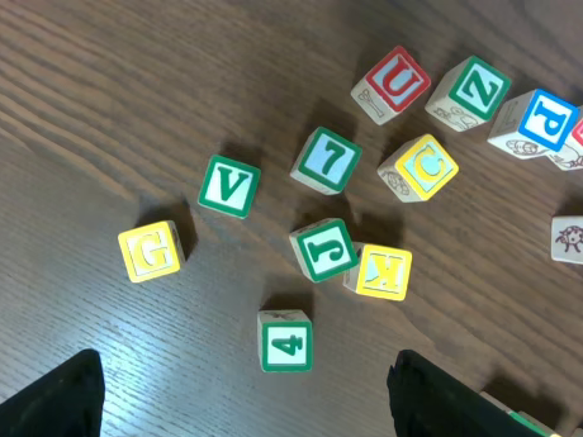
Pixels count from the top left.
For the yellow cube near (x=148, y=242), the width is 3.3 centimeters.
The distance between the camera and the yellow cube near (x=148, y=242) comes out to 23.9 centimeters.
